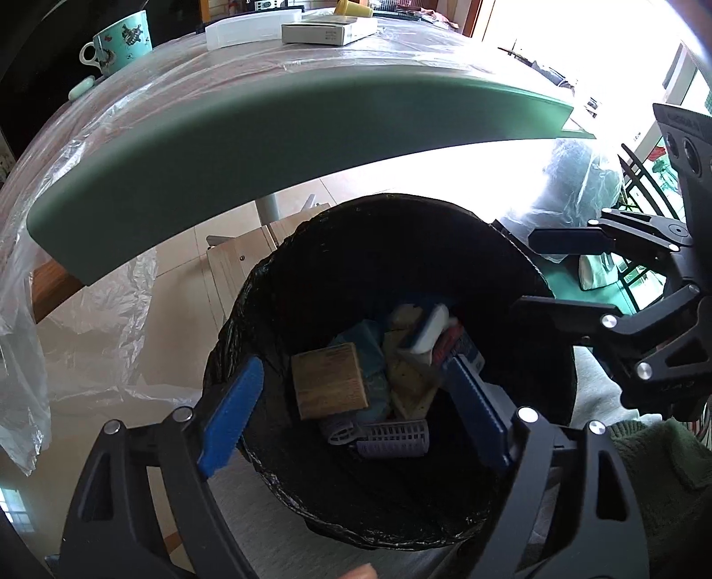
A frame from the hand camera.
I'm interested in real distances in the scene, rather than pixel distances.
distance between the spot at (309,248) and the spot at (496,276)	0.154 metres
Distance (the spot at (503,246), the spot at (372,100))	0.169 metres
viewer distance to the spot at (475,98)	0.083 metres
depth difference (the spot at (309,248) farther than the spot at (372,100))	0.113 metres
